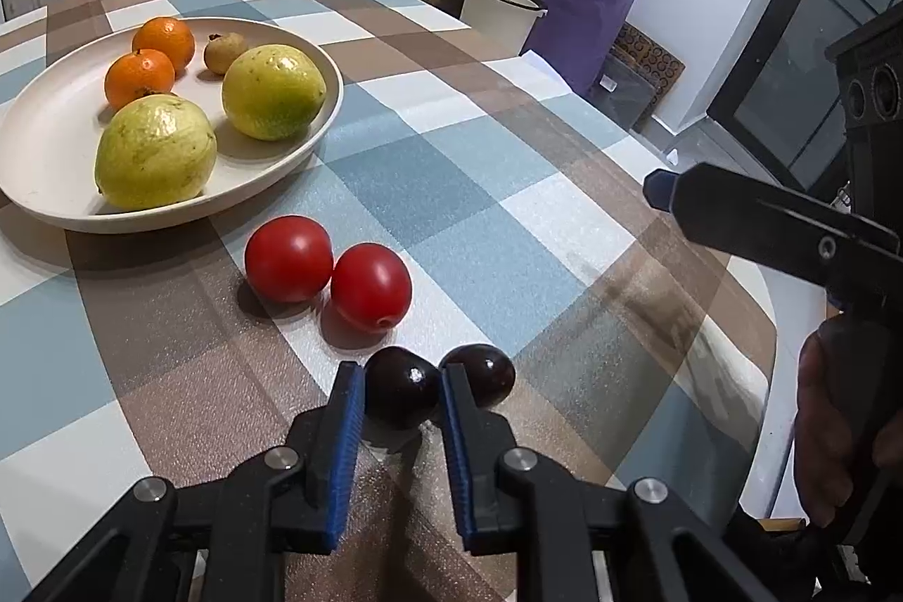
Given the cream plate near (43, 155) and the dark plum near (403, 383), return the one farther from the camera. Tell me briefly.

I think the cream plate.

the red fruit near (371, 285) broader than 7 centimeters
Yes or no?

no

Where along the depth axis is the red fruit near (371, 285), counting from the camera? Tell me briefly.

14.1 centimeters, roughly.

